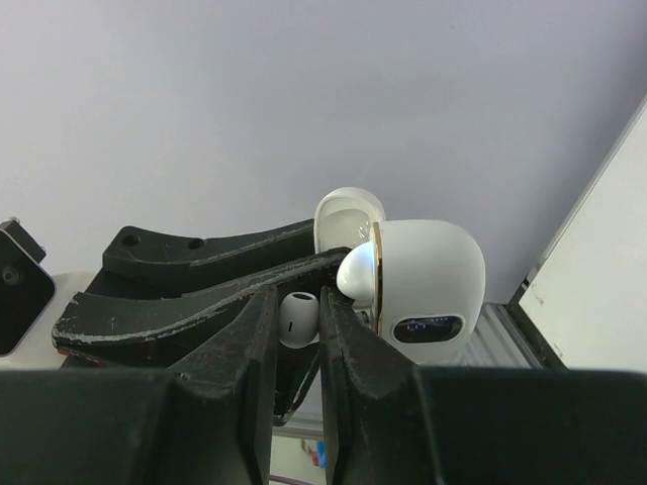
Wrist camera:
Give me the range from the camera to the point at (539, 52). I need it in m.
0.48 meters
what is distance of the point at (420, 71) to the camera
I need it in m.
0.48 meters
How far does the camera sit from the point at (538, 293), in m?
0.57 meters
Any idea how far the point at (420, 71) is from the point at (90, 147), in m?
0.38 meters
